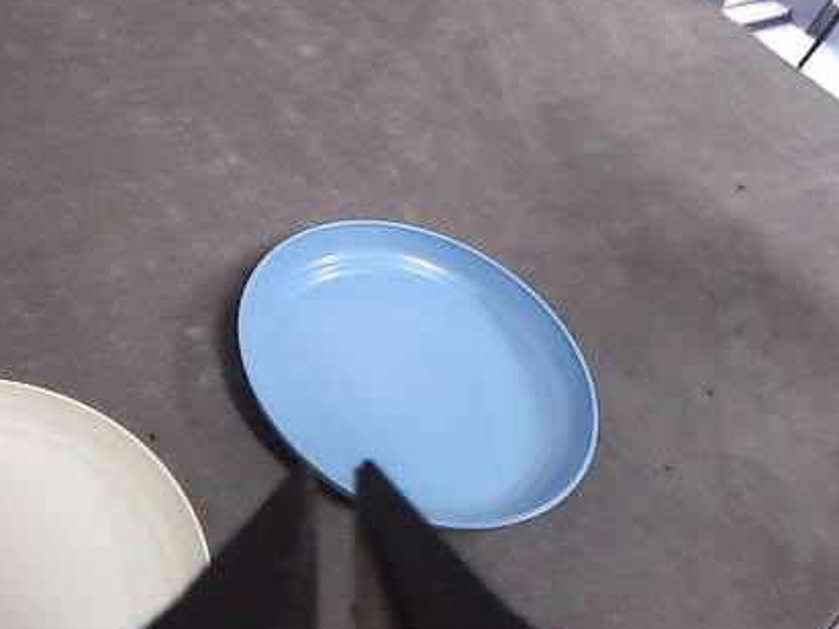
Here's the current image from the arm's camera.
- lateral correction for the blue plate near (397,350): right
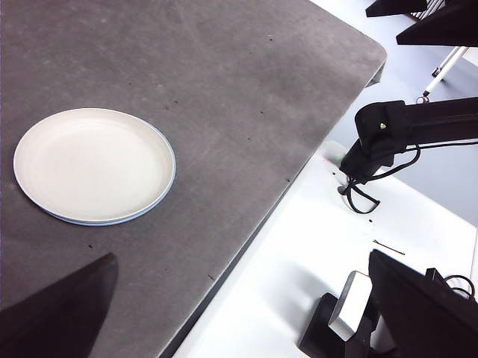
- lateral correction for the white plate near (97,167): left
